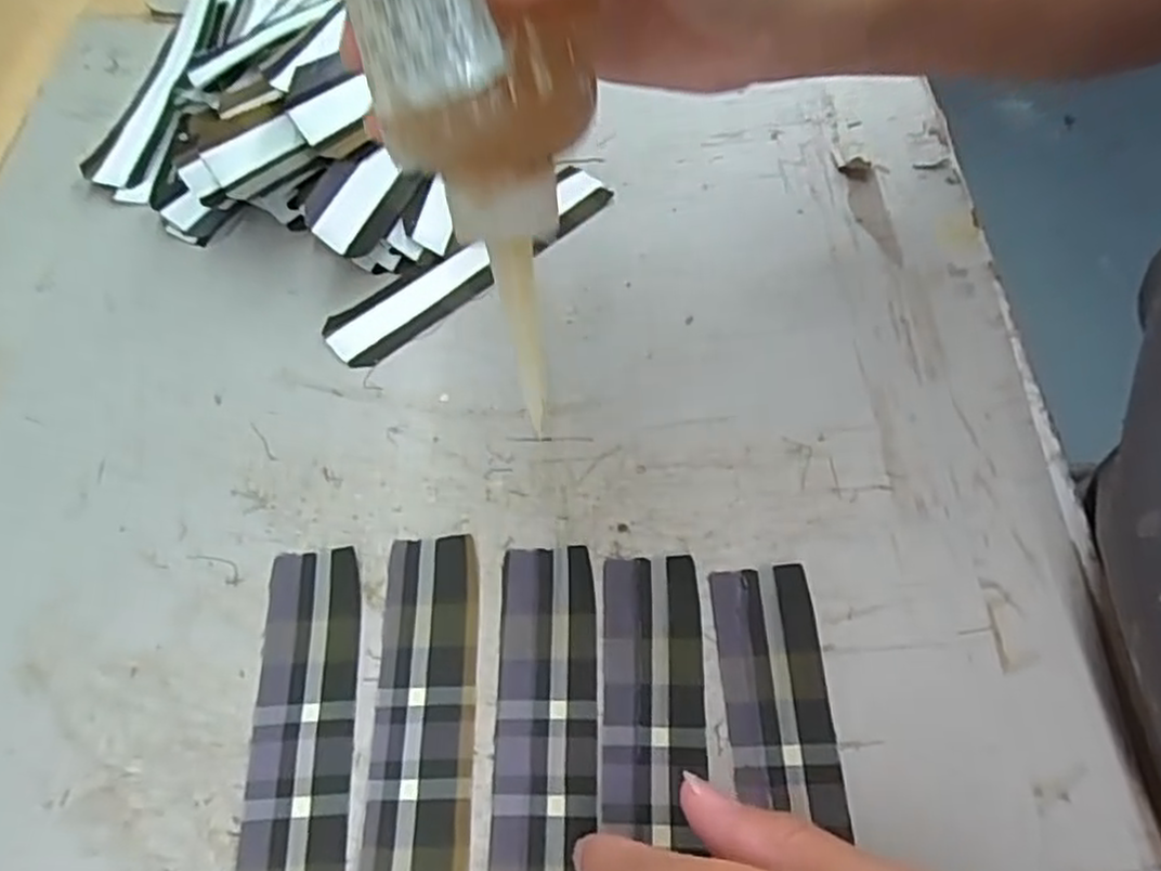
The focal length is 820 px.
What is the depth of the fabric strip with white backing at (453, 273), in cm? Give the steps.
Edges: (333, 353), (601, 182)
Physical size ≈ 13.8 cm
Size in pixels = sqrt((601 - 333)^2 + (353 - 182)^2) = 318 px
Depth = focal length * physical size / size in pixels = 820 * 13.8 / 318 = 35.6 cm
